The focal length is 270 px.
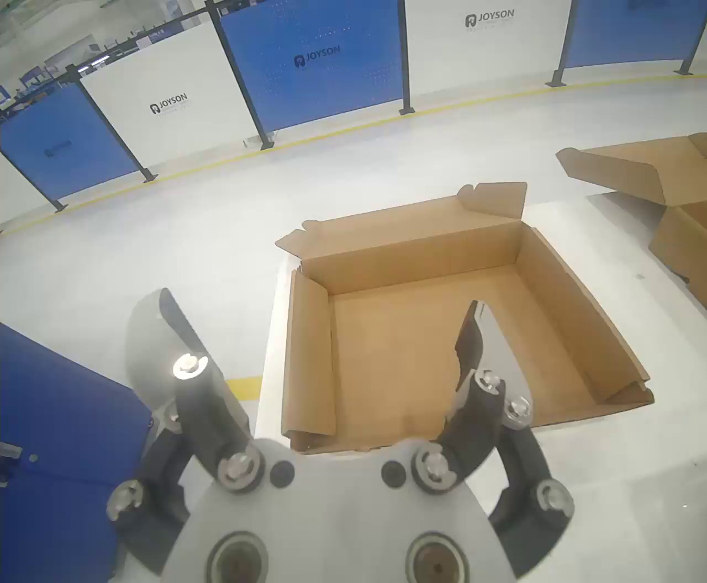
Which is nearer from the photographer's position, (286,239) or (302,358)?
(302,358)

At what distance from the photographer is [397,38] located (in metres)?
2.041

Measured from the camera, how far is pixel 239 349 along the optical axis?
4.213 ft

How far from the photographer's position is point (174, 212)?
2.271 m

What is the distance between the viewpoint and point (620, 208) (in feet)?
1.324

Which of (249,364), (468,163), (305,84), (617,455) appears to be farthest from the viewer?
(305,84)

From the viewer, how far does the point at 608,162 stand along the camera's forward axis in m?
0.394

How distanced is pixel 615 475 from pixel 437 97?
3138 millimetres

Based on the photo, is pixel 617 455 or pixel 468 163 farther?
pixel 468 163

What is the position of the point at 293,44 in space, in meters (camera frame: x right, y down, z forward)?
(-0.397, -2.001, 2.037)

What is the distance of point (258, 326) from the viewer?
134.3 centimetres

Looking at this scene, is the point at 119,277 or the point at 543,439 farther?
the point at 119,277

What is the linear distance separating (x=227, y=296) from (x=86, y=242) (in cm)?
196.2

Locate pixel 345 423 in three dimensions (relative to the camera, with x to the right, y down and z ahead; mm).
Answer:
(4, 145, 291)

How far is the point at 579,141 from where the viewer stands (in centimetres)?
169.3

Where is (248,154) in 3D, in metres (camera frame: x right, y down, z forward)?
(-0.979, -1.439, 2.722)

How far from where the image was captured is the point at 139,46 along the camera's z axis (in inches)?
75.99

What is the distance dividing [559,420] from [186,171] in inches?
137.10

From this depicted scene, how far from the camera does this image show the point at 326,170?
7.048 ft

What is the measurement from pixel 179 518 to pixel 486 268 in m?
0.419

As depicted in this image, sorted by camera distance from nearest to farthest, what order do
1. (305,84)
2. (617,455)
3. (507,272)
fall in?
(617,455) < (507,272) < (305,84)

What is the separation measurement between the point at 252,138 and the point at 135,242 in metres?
1.534

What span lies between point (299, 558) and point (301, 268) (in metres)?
0.358
